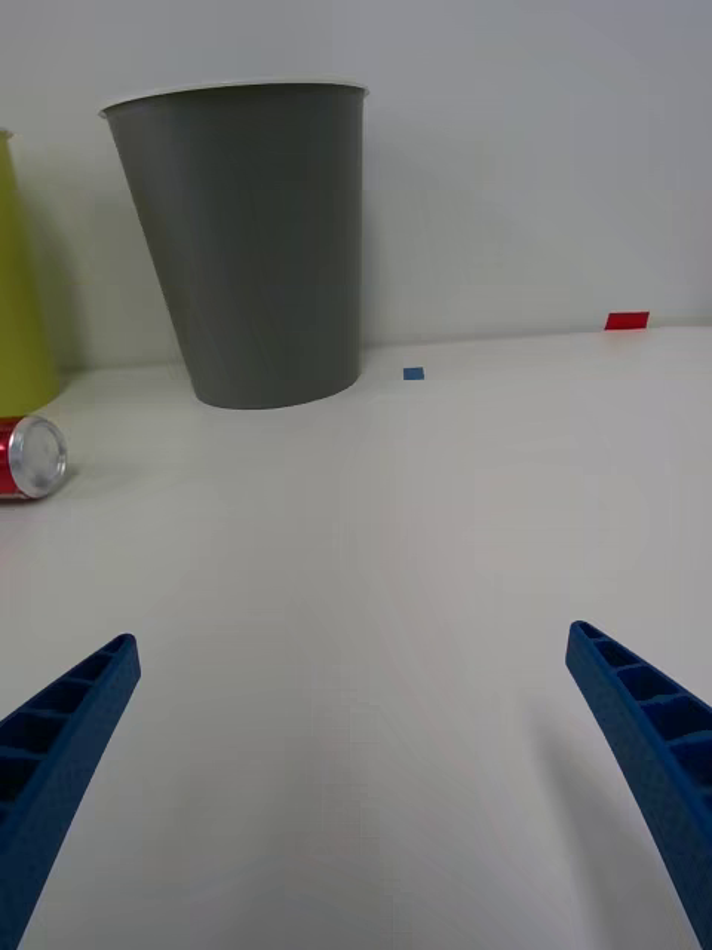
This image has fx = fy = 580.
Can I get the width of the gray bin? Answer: 16.7 cm
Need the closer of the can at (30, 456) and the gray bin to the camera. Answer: The can
